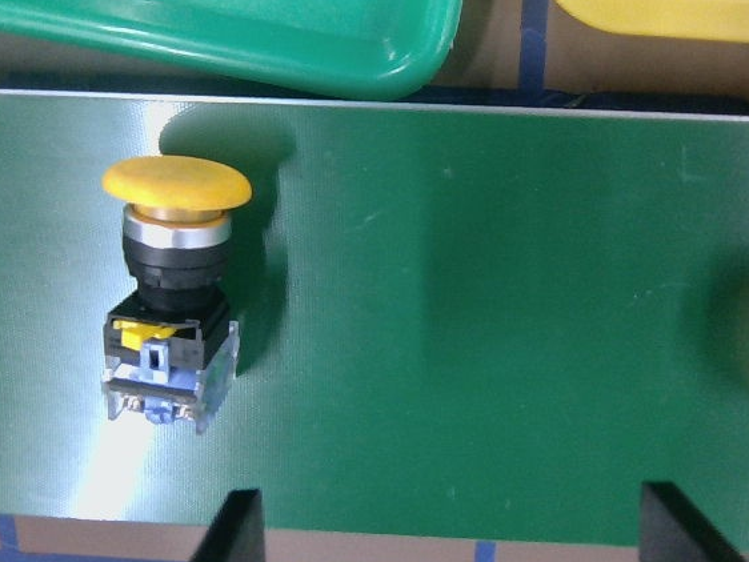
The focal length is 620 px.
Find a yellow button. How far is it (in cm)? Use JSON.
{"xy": [187, 183], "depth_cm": 16.6}
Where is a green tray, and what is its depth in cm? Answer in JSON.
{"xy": [347, 25], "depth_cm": 23.7}
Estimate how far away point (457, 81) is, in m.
0.24
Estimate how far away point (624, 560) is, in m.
0.31
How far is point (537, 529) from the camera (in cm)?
21.8
